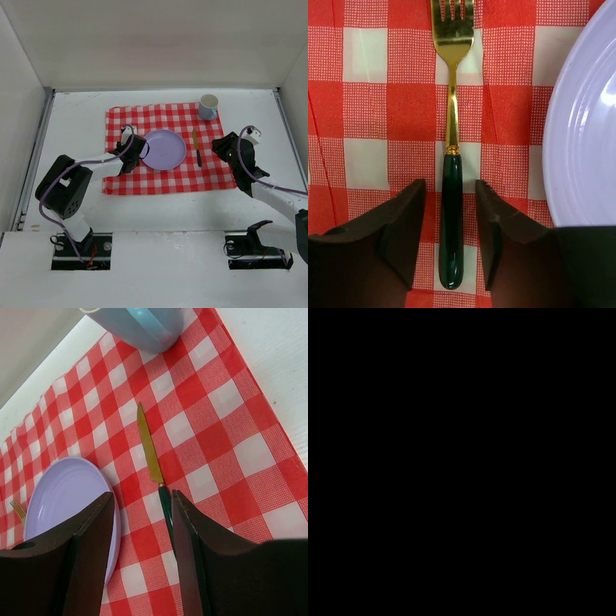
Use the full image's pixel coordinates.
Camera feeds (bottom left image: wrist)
is the knife at [151, 450] further away than 15cm from cam
(yes/no)
yes
How far into the scene is the spot at [187, 365], counting from the camera? (Unit: cm) Tell me briefly.
It's 28.4cm away.
Along the viewing direction, how far away is the spot at [227, 414]? (Unit: cm) Tell me briefly.
Its depth is about 24.4cm.
distance from camera to the spot at [257, 516]? (Unit: cm) Tell me briefly.
The camera is 21.1cm from the spot at [257, 516].
What is the depth value of the spot at [171, 537]? (Unit: cm) Tell me briefly.
Around 25.6cm.
